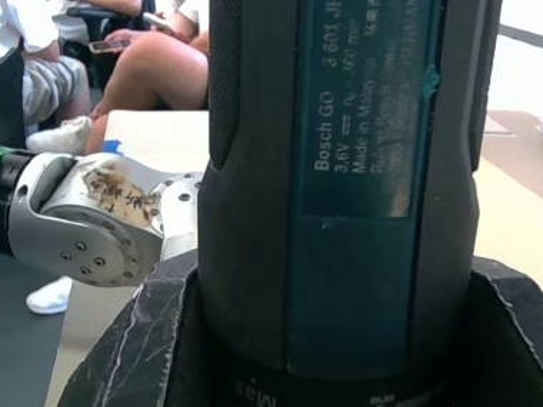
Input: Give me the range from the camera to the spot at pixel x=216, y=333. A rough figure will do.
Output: 7 cm
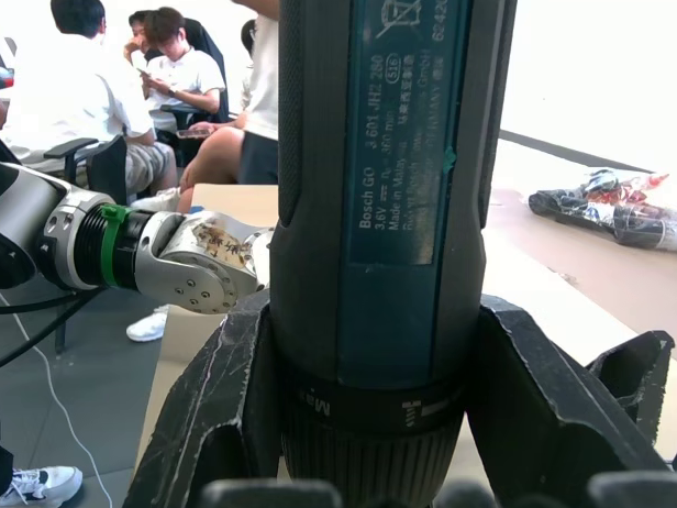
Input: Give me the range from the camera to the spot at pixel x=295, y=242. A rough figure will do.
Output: 7 cm
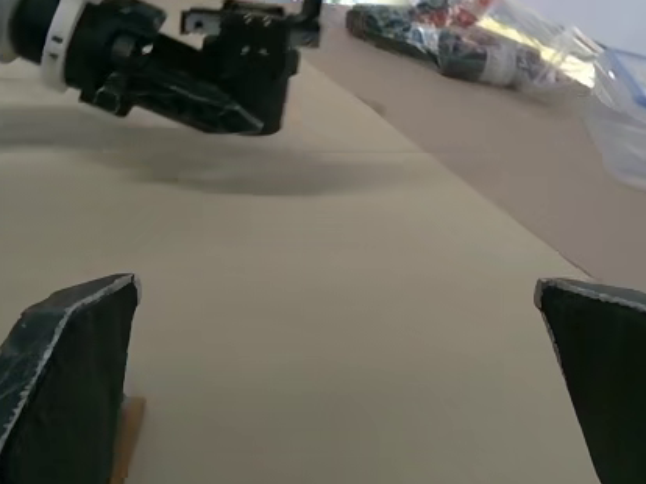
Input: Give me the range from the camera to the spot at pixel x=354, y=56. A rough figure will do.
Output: 66 cm
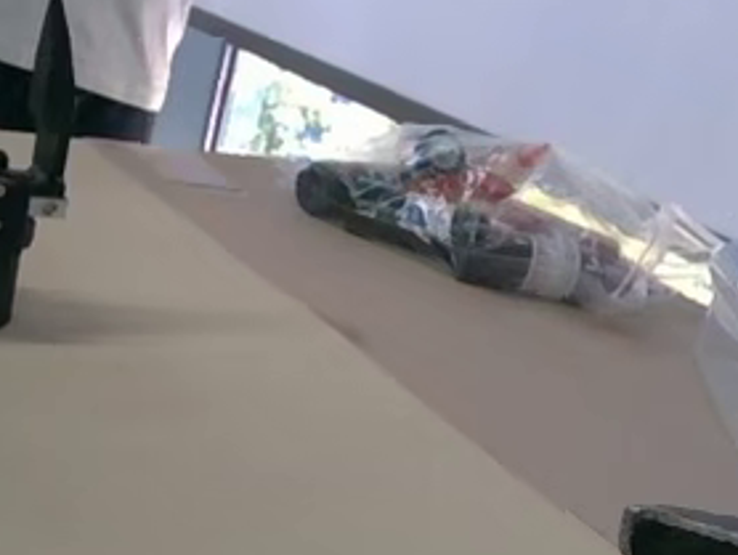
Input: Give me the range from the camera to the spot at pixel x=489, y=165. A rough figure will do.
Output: 76 cm
